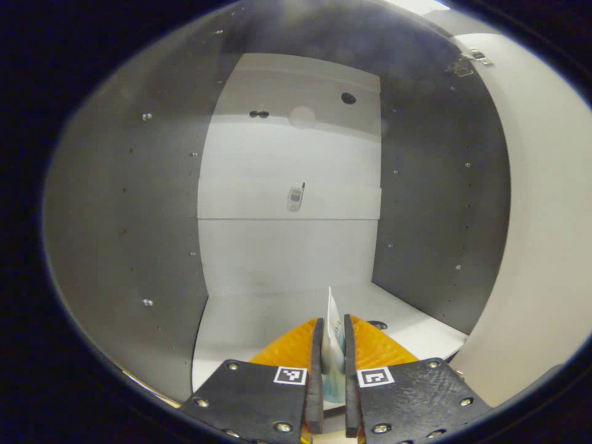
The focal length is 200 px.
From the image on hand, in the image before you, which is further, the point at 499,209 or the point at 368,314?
the point at 368,314

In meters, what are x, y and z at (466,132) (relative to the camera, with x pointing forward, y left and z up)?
(0.172, -0.232, 0.151)

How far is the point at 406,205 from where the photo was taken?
318 mm

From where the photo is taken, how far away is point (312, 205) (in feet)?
1.199

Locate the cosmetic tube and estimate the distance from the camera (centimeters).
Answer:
(332, 336), 9.5 centimeters

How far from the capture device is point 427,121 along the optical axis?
0.244m

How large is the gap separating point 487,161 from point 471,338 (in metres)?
0.280

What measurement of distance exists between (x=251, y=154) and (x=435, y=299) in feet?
1.412

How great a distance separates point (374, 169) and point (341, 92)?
227mm

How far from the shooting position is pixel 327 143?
14.27 inches

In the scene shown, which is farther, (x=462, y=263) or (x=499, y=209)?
(x=462, y=263)

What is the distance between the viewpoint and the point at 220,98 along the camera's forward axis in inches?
12.07

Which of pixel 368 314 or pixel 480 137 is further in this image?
pixel 368 314

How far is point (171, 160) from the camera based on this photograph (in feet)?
0.597

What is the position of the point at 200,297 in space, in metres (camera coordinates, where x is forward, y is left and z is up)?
(0.284, 0.168, -0.140)

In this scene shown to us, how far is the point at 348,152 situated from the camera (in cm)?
37.2

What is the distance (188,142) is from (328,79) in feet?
1.155

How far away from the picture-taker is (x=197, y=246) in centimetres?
31.2

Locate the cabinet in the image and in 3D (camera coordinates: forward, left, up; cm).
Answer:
(285, 246), at (36.7, 2.0, -5.3)
